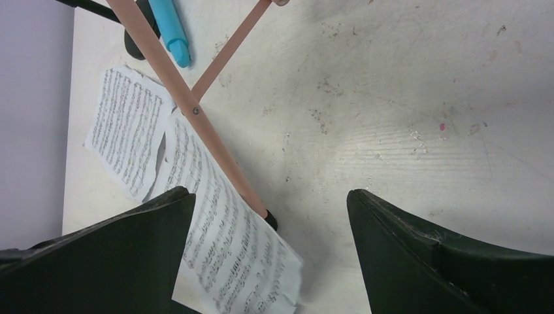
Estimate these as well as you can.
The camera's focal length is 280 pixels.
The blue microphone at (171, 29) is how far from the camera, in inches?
16.0
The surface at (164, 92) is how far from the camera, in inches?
17.7
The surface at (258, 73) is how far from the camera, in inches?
13.1
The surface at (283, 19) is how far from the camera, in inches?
12.4
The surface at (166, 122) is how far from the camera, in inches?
17.4
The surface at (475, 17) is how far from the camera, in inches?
8.0
